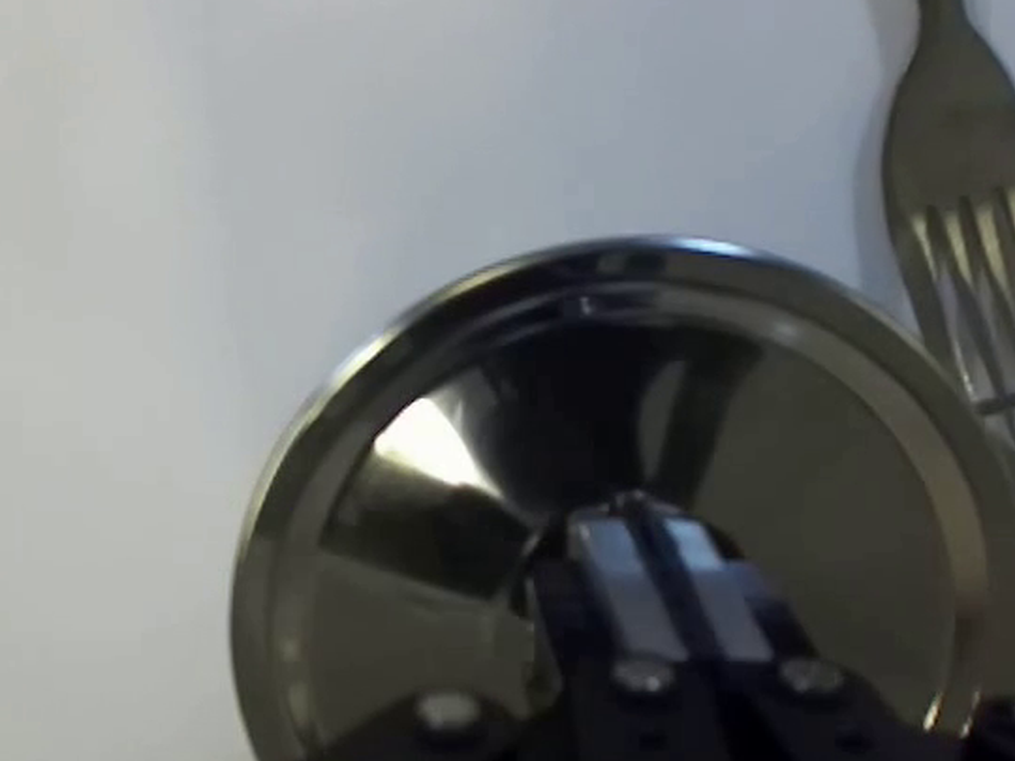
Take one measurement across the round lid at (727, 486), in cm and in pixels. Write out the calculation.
Actual span ≈ 9.2 cm
Opposite edges: (251, 518), (1007, 468)
Apparent span = sqrt((1007 - 251)^2 + (518 - 468)^2) = 758 px
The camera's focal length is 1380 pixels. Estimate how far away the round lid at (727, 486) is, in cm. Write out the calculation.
Distance = focal length * actual span / apparent span = 1380 * 9.2 / 758 = 16.7 cm
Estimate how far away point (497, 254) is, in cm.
22.9
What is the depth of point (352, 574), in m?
0.174
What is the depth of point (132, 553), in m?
0.243
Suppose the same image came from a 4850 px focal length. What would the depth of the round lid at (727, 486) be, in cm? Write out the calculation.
Distance = focal length * actual span / apparent span = 4850 * 9.2 / 758 = 58.9 cm
